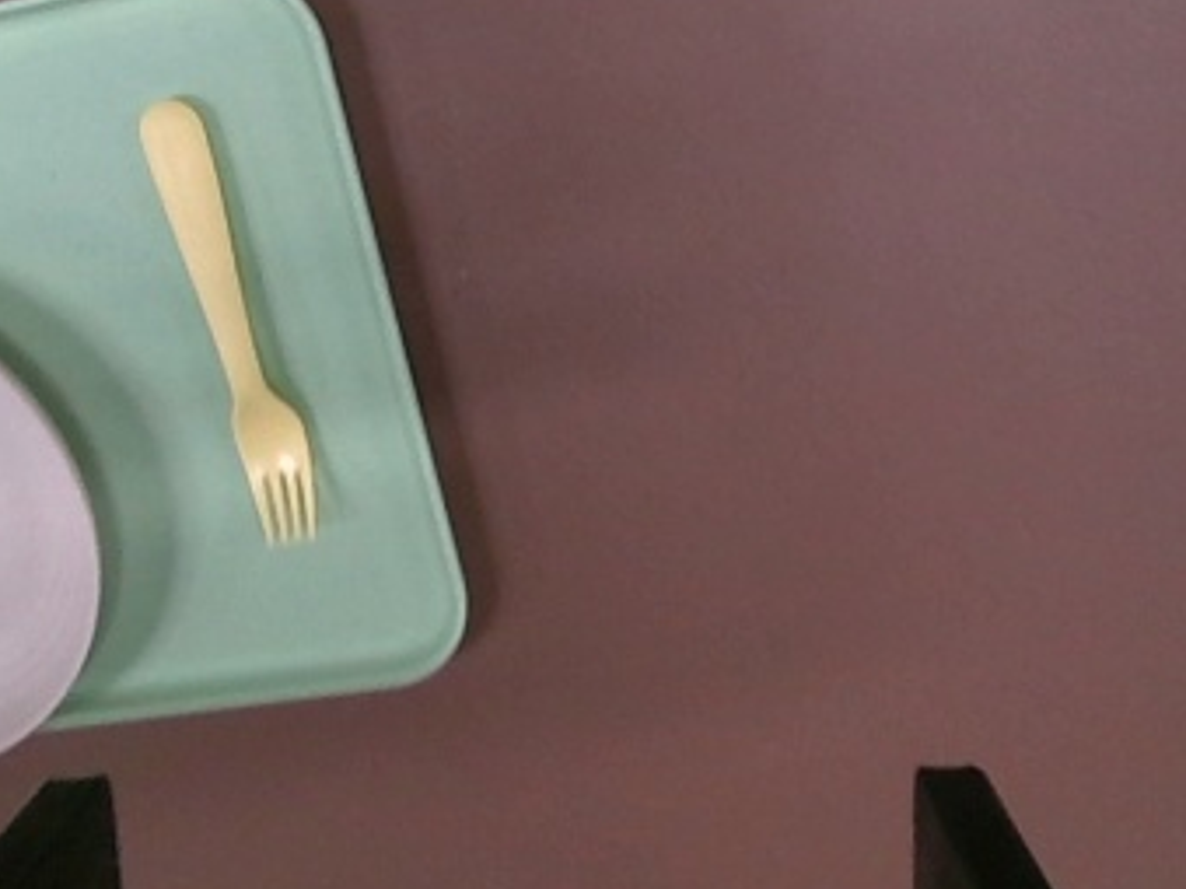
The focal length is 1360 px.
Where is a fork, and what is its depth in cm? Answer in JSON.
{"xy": [183, 159], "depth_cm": 45.0}
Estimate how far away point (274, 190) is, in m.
0.454
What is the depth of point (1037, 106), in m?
0.426
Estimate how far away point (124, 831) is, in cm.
54.9
